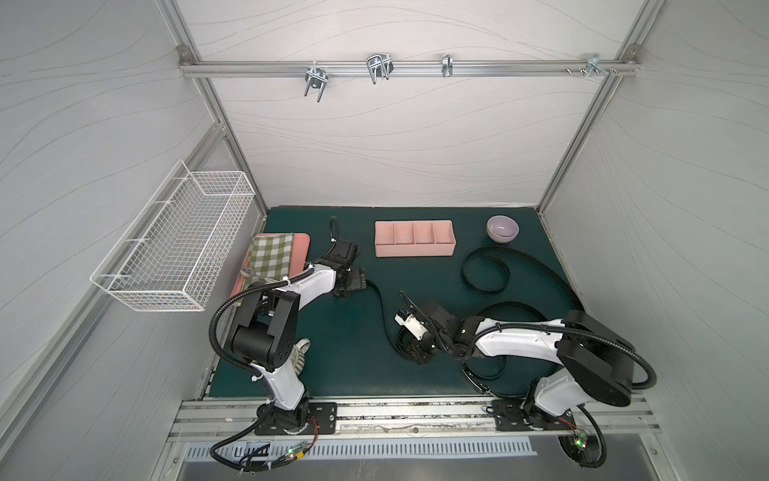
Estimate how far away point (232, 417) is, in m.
0.758
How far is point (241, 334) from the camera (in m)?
0.487
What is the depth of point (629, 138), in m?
0.827
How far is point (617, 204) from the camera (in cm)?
87.1
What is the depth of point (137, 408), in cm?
63.9
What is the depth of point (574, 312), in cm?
49.5
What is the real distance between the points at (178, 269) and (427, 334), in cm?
59.8
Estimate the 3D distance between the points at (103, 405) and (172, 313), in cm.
21.8
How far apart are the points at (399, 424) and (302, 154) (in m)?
0.887
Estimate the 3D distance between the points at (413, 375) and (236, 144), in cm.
93.9
